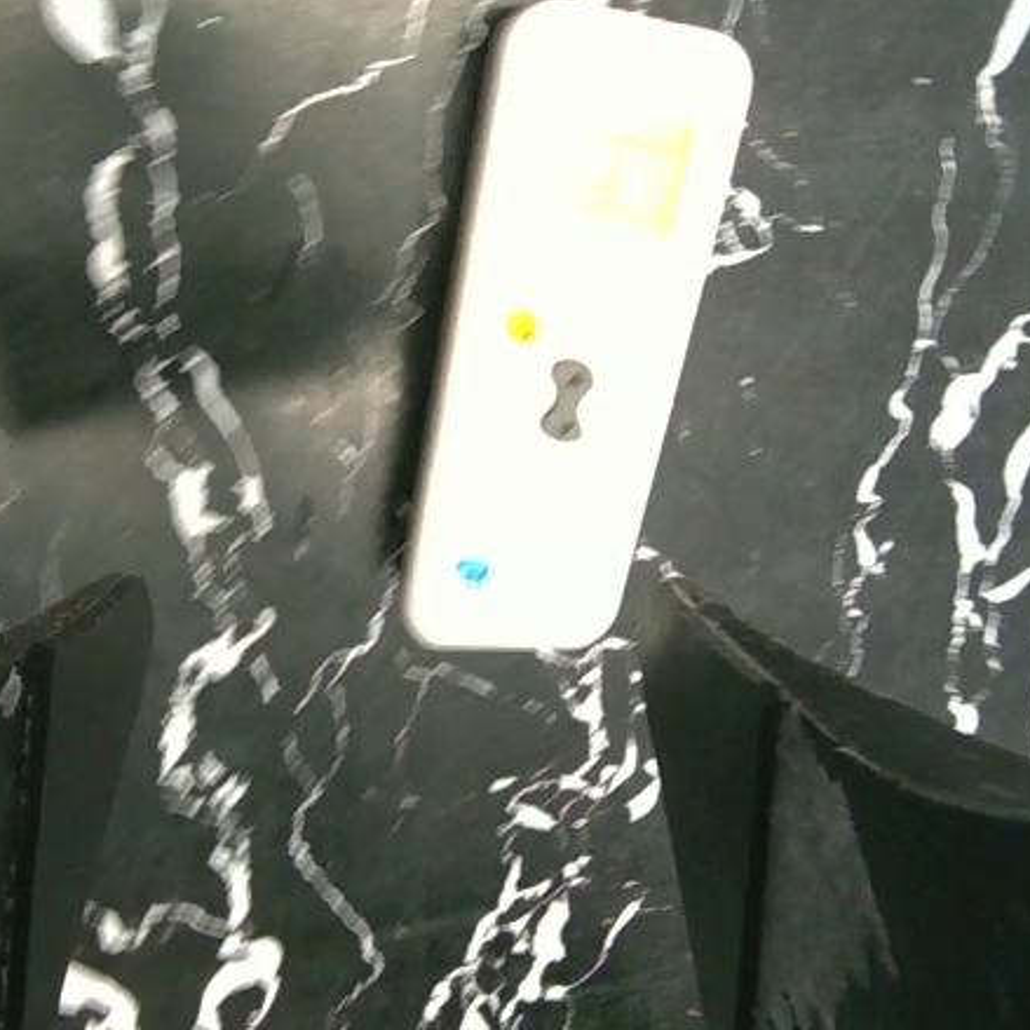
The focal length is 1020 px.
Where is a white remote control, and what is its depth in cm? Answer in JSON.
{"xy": [618, 85], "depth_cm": 18.7}
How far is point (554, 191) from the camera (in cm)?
19.2
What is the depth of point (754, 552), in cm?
26.4
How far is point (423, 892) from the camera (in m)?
0.280
